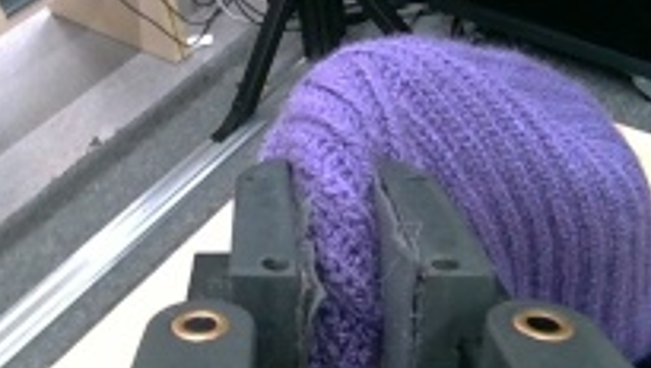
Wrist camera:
the beanie near [509, 179] z-depth (cm) = 12
the spot at pixel [163, 122] minus the spot at pixel [354, 287] depth (cm) = 146
camera proximity the knit near [344, 322] vs the spot at pixel [582, 30] = knit near [344, 322]
